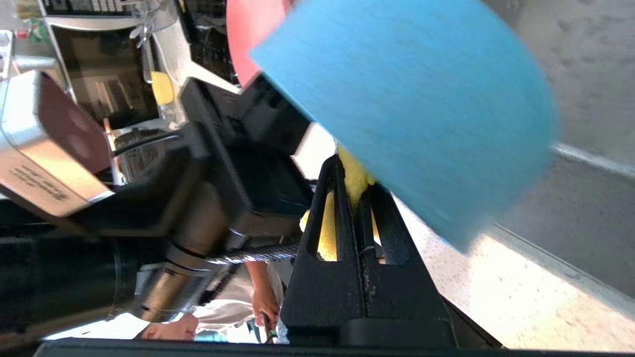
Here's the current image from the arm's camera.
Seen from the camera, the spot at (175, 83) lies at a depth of 104.3 centimeters.
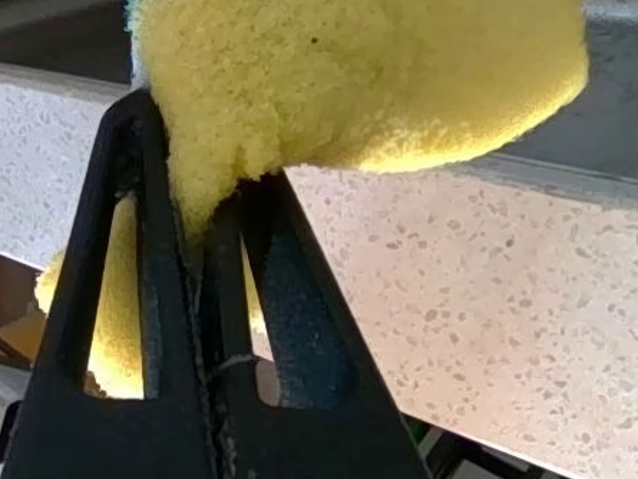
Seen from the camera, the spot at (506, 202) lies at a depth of 31.9 centimeters.
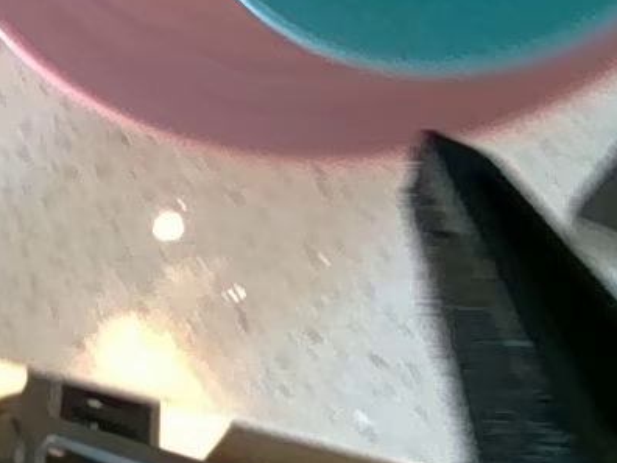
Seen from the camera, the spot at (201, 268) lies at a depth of 30.2 centimeters.
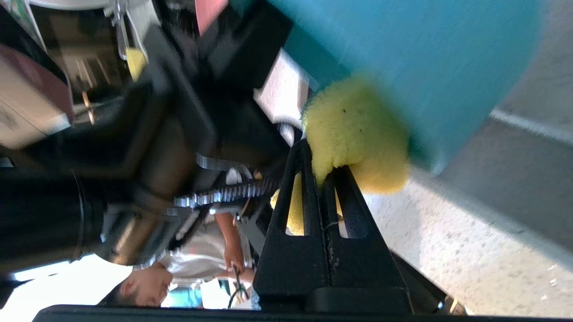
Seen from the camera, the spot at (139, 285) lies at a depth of 106.0 centimeters.
